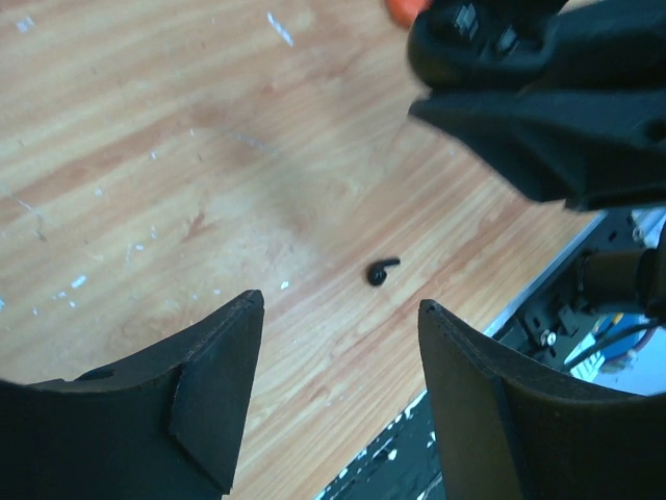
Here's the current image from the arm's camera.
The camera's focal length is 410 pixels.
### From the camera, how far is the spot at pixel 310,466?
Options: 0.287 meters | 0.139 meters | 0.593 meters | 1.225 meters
0.287 meters

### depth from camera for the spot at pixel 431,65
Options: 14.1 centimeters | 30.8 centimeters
14.1 centimeters

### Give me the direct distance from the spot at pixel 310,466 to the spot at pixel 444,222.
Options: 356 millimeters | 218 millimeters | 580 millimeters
218 millimeters

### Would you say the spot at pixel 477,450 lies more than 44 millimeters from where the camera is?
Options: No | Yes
Yes

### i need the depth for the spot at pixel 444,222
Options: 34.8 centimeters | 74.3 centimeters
34.8 centimeters

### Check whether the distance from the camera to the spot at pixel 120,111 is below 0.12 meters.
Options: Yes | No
No

